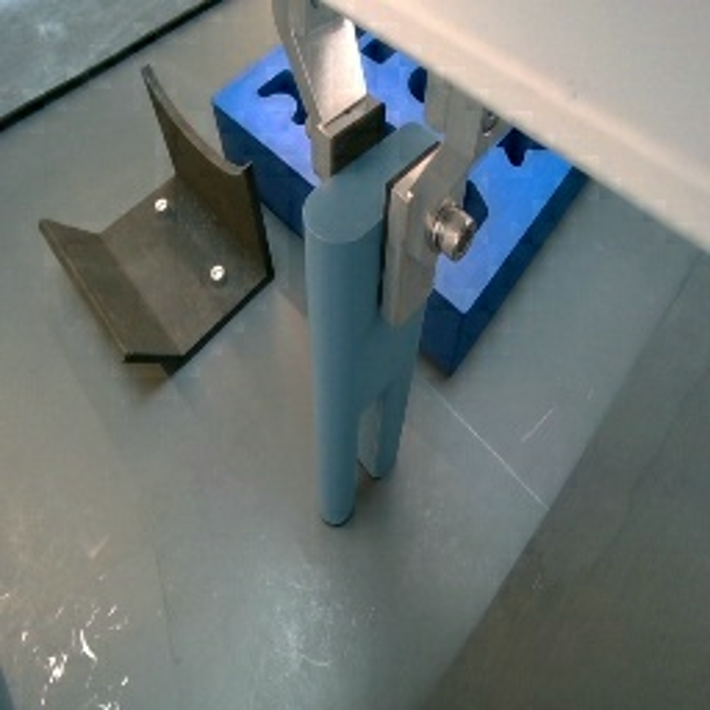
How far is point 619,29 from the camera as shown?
5.8 centimetres

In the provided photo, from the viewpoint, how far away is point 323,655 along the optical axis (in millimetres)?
212

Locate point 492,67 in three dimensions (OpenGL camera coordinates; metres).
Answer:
(0.024, 0.036, -0.072)

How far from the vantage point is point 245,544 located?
0.236 meters

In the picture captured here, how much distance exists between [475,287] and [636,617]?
134 millimetres

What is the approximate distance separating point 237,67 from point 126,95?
0.355ft

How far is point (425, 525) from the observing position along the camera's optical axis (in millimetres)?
237

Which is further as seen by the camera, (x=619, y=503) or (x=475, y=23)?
(x=619, y=503)

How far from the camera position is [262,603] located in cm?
22.3

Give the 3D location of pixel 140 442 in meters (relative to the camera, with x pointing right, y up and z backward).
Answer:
(-0.126, -0.039, -0.263)

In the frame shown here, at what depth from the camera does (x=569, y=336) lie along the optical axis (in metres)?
0.283

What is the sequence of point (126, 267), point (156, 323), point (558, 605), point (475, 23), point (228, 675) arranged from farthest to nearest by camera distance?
point (126, 267) > point (156, 323) > point (228, 675) > point (558, 605) > point (475, 23)

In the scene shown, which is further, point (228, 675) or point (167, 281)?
point (167, 281)

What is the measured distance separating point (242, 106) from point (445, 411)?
0.218m

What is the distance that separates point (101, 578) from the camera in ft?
0.757

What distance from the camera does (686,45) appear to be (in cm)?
5.4

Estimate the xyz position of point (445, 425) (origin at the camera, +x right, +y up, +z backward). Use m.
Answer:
(0.059, -0.031, -0.260)

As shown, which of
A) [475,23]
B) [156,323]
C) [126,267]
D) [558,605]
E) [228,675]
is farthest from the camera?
[126,267]

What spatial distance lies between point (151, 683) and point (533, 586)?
18.8cm

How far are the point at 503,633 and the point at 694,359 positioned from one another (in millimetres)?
159

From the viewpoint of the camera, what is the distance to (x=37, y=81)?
0.406 meters

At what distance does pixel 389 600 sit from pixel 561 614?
8.0 cm

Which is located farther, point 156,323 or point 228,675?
point 156,323
